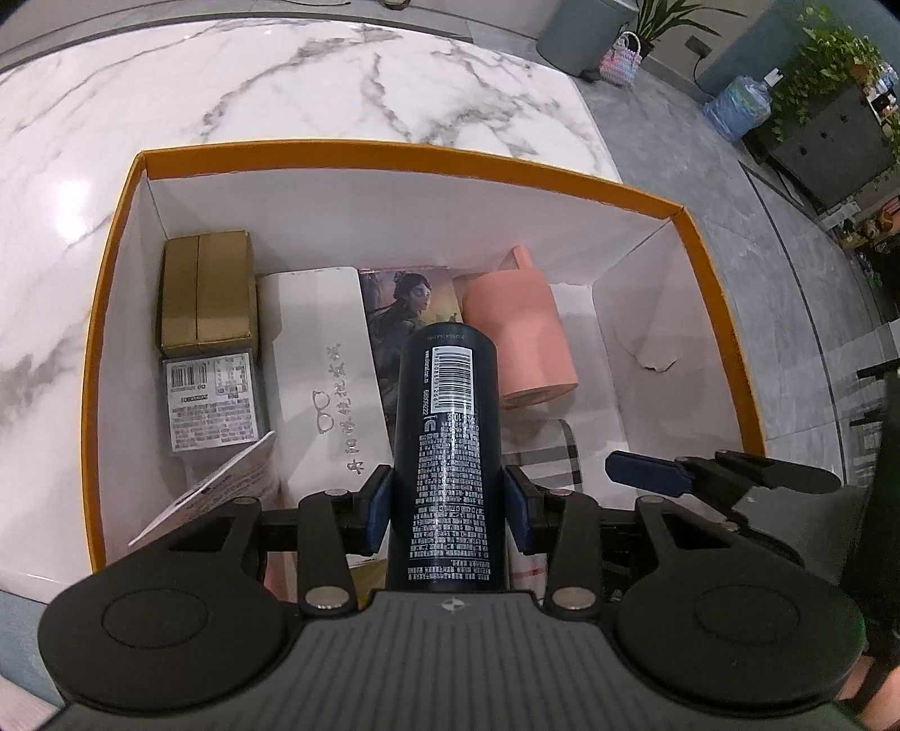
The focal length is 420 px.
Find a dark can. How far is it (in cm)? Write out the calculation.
Position in the image: (445, 450)
Edges: (395, 457), (500, 457)
Span in the image = 500 − 395 = 105 px
Actual span ≈ 3.6 cm
Distance from the camera = focal length × actual span / span in the image = 420 × 3.6 / 105 = 14.4 cm
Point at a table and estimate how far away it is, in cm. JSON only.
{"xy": [282, 85], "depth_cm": 28.4}
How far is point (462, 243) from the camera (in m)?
0.224
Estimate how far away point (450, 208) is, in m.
0.191
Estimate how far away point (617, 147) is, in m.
1.158
